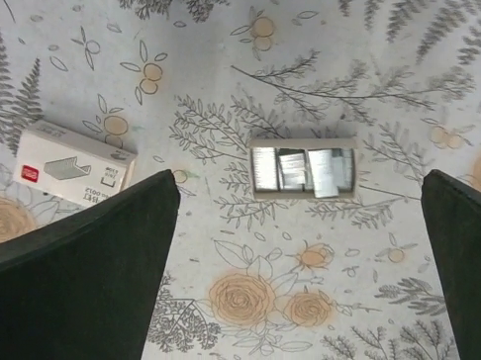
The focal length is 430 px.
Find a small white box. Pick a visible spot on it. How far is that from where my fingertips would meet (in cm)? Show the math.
Where the fingertips would meet: at (298, 180), depth: about 14.9 cm
Small white box: at (70, 166), depth: about 21.6 cm
Forward = object depth - fingertip depth = 21.6 - 14.9 = 6.7 cm
Right of the fingertips: about -11.6 cm
Down from the fingertips: about 0.2 cm
Straight-line distance = sqrt(forward^2 + right^2 + down^2) = sqrt(6.7^2 + (-11.6)^2 + 0.2^2) = 13.4 cm
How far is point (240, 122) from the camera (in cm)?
22.5
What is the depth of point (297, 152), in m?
0.223
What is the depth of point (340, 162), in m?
0.221
